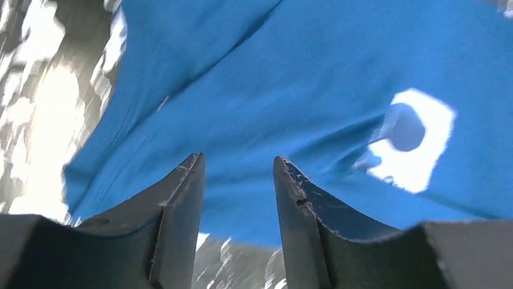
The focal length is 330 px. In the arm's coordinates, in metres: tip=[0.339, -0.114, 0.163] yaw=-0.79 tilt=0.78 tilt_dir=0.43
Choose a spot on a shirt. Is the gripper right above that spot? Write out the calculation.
Shirt: pixel (310, 43)
Going straight down, the gripper lands at: (185, 120)
Error right in the image ≈ 0.116 m
Error up in the image ≈ 0.071 m
Image right, in the arm's axes = (cos(yaw), sin(yaw)) = (cos(-0.79), sin(-0.79)) = (0.704, -0.710)
Image up, in the arm's axes = (-sin(yaw), cos(yaw)) = (0.710, 0.704)
Move = error right × image right + error up × image up = 0.116 × (0.704, -0.710) + 0.071 × (0.710, 0.704) = (0.132, -0.032) m
New position = tip + move = (0.339, -0.114) + (0.132, -0.032) = (0.471, -0.146) m
Length of the move = √(0.132² + (-0.032)²) = 0.136 m
Lined up (within 0.02 m)? 0.136 ≥ 0.02, so no
